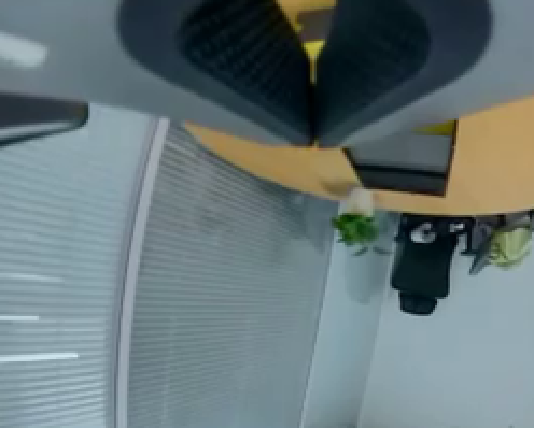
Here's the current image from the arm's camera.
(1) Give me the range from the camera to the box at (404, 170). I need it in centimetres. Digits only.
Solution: 61
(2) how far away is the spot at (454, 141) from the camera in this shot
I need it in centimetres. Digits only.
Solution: 45
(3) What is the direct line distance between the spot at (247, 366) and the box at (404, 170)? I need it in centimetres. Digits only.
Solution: 99
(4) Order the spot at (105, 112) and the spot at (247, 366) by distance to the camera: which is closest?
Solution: spot at (105, 112)
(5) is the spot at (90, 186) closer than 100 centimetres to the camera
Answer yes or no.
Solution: yes
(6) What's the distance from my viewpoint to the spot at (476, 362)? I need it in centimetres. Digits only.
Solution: 196
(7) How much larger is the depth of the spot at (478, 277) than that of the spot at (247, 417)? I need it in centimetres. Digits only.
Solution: 102
